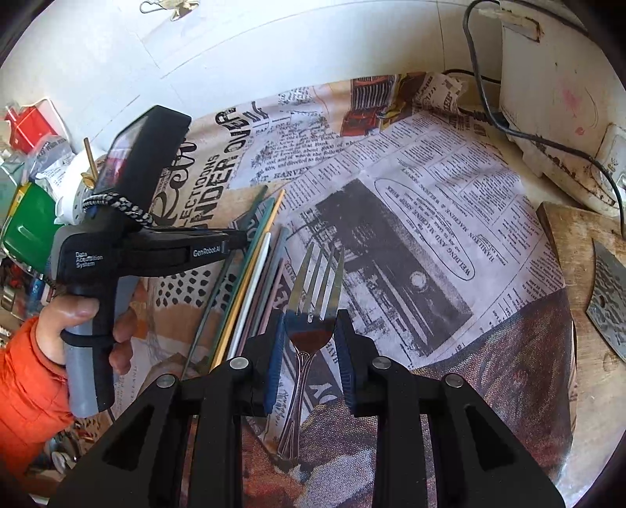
[request] Depth reading at the fork located at [306, 314]?
(A) 11.9 cm
(B) 21.2 cm
(C) 37.8 cm
(D) 6.7 cm
[reply] A
[request] What distance is point [465, 207] from the camera at?
(A) 9.3 cm
(B) 77.6 cm
(C) 38.2 cm
(D) 18.8 cm
[reply] D
[request] Need depth of point [308, 104] from the camera.
(A) 63.9 cm
(B) 31.7 cm
(C) 45.0 cm
(D) 22.4 cm
[reply] B
[request] Work out how far the fork located at [306, 314] is from point [432, 330].
(A) 10.1 cm
(B) 78.2 cm
(C) 39.5 cm
(D) 19.9 cm
[reply] A
[request] In this picture, how far from the camera is point [317, 68]?
(A) 61.4 cm
(B) 12.7 cm
(C) 28.0 cm
[reply] C
[request] distance camera point [348, 330]
(A) 28.0 cm
(B) 16.8 cm
(C) 10.1 cm
(D) 46.5 cm
[reply] C
